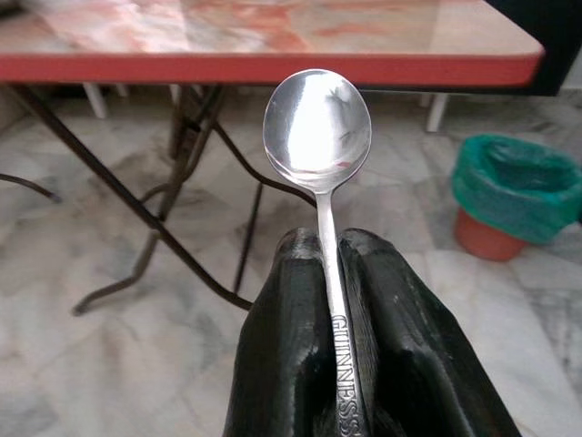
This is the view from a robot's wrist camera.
Q1. Pixel x=200, y=21 — depth?
[A] 520 millimetres
[B] 315 millimetres
A1. [B]

Q2. Pixel x=71, y=421 — depth?
[A] 188 millimetres
[B] 1693 millimetres
[C] 814 millimetres
[D] 391 millimetres
A2. [C]

Q3. Pixel x=156, y=330 — depth?
[A] 544 millimetres
[B] 960 millimetres
[C] 308 millimetres
[D] 175 millimetres
A3. [B]

